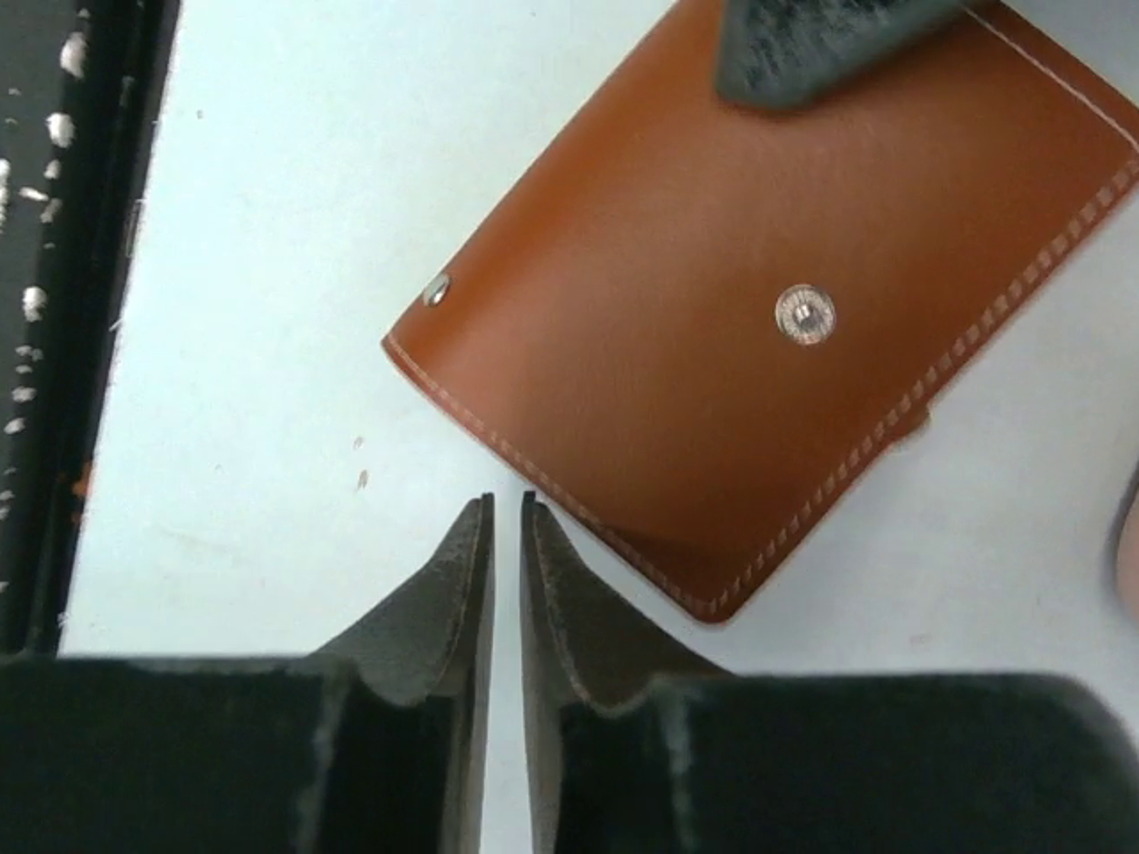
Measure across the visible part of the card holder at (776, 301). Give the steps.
Real span ≈ 7.5 cm
Edge pixels: (600, 91), (938, 390)
Span in pixels = √((938 − 600)² + (390 − 91)²) = 451 px
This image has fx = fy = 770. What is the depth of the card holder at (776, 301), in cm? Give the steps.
Depth = focal length × real span / span in pixels = 770 × 7.5 / 451 = 12.8 cm
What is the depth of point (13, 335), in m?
0.149
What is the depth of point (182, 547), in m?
0.172
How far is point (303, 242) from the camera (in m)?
0.151
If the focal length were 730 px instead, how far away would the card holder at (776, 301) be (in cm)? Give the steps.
Depth = focal length × real span / span in pixels = 730 × 7.5 / 451 = 12.1 cm
